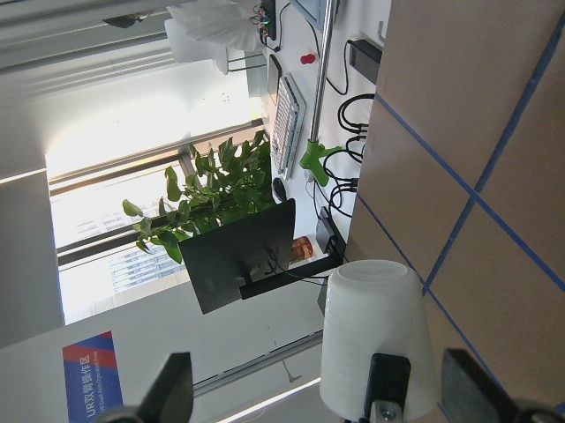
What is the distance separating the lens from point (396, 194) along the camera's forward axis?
0.699 m

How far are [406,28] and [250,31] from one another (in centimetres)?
106.7

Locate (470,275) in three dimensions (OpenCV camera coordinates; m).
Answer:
(0.265, 0.091, 0.582)

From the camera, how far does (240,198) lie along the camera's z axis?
10.138 ft

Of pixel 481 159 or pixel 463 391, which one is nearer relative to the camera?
pixel 463 391

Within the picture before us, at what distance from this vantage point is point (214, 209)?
10.180 feet

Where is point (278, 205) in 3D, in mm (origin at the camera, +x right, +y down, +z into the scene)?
(-15, -15, 1040)

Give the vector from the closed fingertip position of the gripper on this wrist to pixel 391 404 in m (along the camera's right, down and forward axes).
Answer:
(0.052, 0.056, 0.083)

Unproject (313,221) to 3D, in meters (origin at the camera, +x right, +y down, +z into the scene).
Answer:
(0.101, 0.034, 1.406)

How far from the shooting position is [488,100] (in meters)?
0.454

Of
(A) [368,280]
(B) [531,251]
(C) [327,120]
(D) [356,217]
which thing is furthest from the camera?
(C) [327,120]

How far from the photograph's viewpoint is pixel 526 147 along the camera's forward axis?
427 mm

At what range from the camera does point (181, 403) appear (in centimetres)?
13.0

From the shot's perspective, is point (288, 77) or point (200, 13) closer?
point (288, 77)

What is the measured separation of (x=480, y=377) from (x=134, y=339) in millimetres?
2714

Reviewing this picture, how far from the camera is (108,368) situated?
242.2 centimetres

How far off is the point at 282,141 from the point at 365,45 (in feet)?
2.075

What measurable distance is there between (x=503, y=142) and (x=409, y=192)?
0.716 feet

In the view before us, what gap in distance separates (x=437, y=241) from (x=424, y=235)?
32 mm

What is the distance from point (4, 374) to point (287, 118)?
2.369 metres

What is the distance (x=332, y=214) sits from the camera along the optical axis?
1.207m

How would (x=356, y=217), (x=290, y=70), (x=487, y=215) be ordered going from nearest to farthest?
(x=487, y=215) → (x=356, y=217) → (x=290, y=70)

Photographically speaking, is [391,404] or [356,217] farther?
[356,217]

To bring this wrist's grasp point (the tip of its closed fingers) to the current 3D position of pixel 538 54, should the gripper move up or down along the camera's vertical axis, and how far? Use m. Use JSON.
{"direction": "up", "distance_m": 0.205}

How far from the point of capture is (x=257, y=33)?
4.869ft

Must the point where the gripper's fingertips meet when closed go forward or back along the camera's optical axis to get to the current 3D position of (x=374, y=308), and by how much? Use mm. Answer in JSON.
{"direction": "forward", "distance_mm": 95}

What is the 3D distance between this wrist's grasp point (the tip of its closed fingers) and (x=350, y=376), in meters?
0.123
